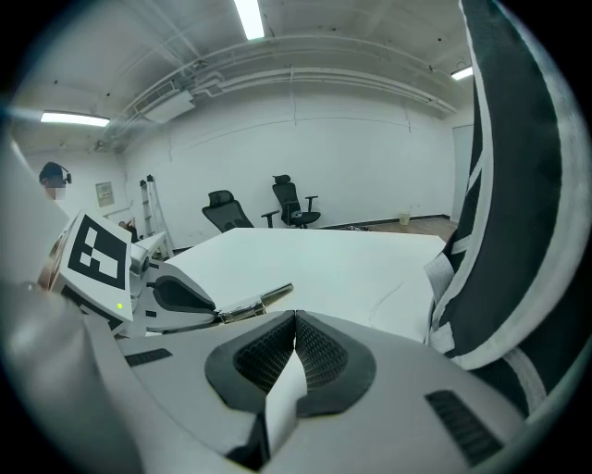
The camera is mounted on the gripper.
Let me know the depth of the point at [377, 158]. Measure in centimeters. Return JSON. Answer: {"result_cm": 231.5}
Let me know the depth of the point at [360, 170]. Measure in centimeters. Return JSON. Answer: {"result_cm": 240.1}
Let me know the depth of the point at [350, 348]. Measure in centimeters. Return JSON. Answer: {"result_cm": 5.5}
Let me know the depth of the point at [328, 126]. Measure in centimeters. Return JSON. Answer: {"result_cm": 207.0}
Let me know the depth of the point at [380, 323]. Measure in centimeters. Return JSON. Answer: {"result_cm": 14.7}
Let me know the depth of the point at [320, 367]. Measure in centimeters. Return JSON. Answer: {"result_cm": 6.6}
